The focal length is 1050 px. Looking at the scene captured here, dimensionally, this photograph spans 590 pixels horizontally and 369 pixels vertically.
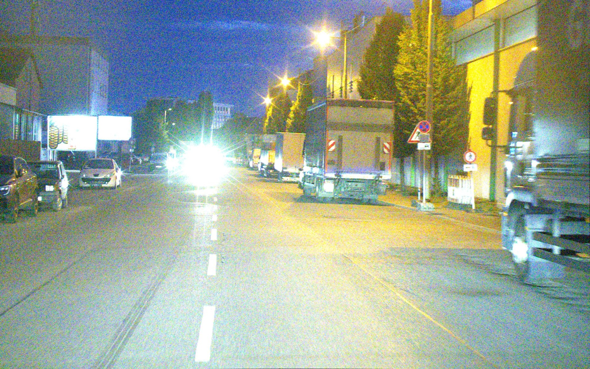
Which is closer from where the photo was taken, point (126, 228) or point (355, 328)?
point (355, 328)

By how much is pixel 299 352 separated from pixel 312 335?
0.83m

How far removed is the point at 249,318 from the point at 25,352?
2.57 metres

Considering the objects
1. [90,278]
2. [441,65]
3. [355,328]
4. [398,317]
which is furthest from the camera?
[441,65]

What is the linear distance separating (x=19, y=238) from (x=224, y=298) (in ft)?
29.0

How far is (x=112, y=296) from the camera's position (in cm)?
1164

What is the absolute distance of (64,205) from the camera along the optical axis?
1159 inches

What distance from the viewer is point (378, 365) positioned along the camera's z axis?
26.2ft

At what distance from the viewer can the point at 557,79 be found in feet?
39.8

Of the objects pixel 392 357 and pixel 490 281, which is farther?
pixel 490 281

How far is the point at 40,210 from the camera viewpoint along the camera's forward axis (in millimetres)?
26608

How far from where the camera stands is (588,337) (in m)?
9.37

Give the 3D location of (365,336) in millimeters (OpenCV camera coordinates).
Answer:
(641, 1362, 9270)

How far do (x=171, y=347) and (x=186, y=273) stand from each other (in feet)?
17.9

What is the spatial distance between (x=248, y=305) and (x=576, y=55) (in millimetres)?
4520

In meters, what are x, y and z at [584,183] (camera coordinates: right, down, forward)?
(3.13, 0.03, 11.30)

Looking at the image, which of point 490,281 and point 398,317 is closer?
point 398,317

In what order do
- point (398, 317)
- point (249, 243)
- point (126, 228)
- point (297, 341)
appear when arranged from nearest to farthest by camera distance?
point (297, 341)
point (398, 317)
point (249, 243)
point (126, 228)

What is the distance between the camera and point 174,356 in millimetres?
8269

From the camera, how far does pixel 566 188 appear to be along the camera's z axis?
472 inches

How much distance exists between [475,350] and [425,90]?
3581 centimetres

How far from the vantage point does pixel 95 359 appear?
26.7ft

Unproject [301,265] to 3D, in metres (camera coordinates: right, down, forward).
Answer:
(0.12, 1.22, 15.29)
